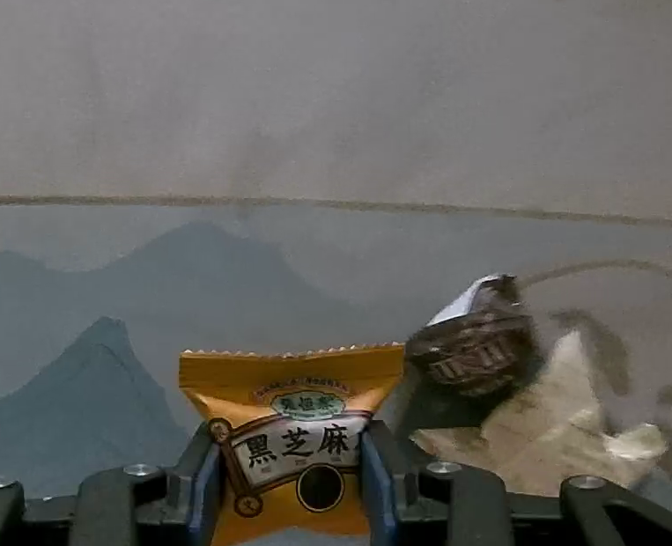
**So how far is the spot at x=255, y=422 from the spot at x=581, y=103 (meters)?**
0.254 m

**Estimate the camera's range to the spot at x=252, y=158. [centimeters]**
28.1 cm

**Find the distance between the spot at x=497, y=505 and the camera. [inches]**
3.6 in

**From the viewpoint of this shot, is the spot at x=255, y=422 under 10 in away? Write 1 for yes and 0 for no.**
1

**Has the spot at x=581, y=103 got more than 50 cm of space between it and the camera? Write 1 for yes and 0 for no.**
0

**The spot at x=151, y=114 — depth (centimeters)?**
28.2 cm

